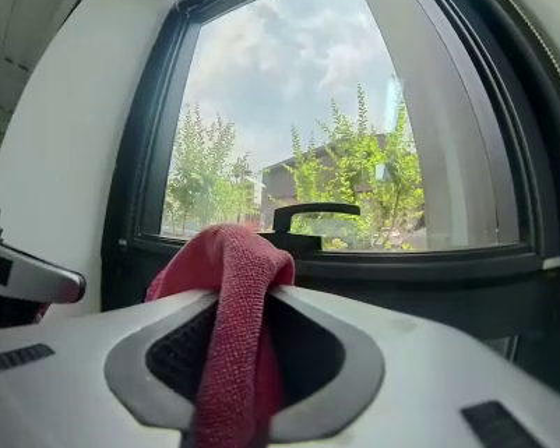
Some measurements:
Tell me whether the spot at x=159, y=141 is closer to the camera than the cloth @ x=235, y=345. (yes/no) no
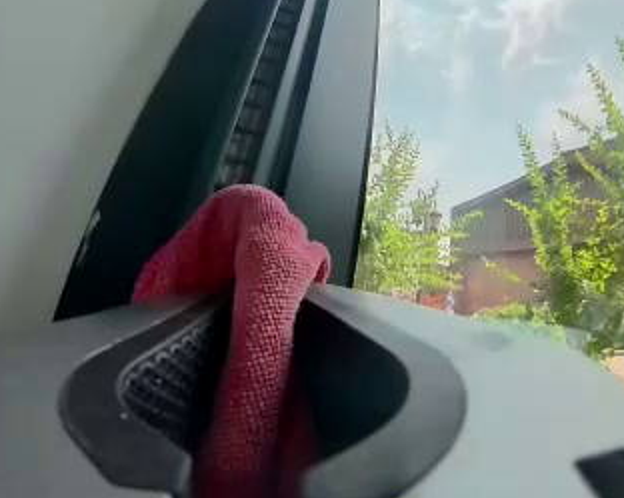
Tell me whether the spot at x=103, y=157 is closer to the camera than the red cloth @ x=245, y=381. (yes/no) no
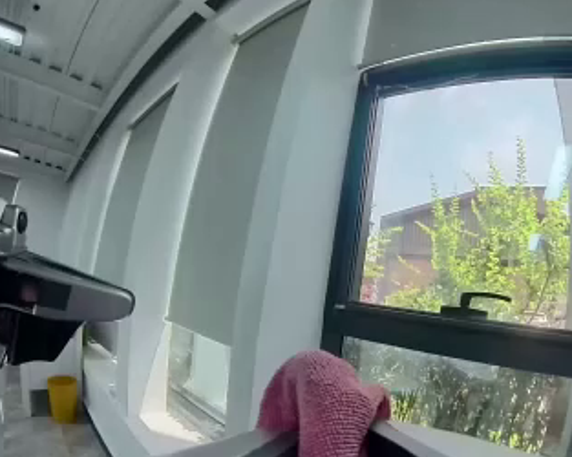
Tell me whether the spot at x=300, y=255 is closer to the camera than the spot at x=406, y=61. (yes/no) yes
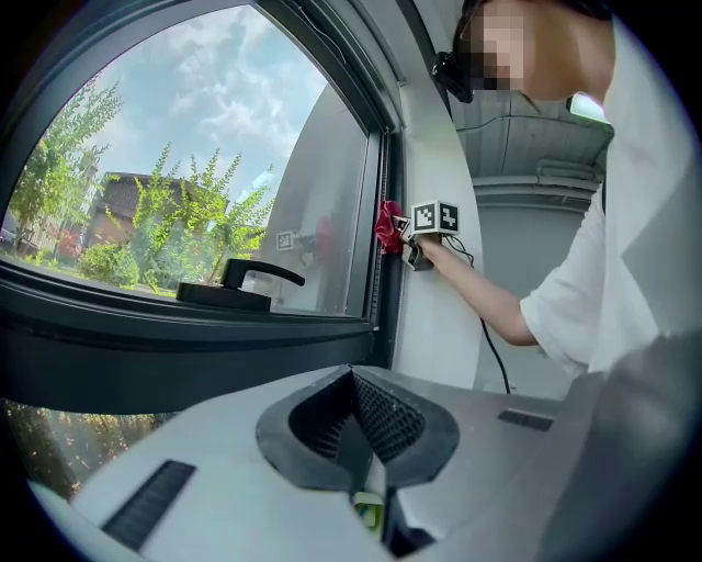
Tell me whether the cloth @ x=386, y=226 is closer to the camera than the spot at x=250, y=224. (yes/no) no
